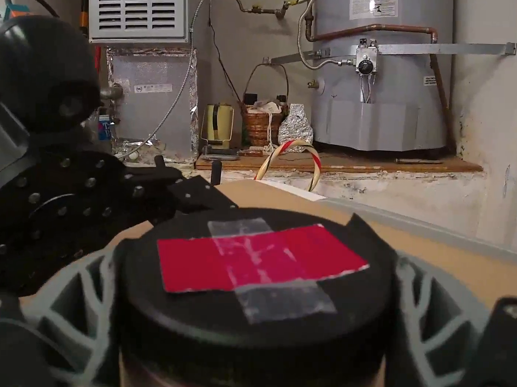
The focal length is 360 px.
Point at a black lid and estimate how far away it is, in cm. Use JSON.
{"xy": [199, 339], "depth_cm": 7.0}
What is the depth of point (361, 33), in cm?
137.9
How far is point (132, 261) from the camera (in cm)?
9.0
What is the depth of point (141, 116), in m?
1.44
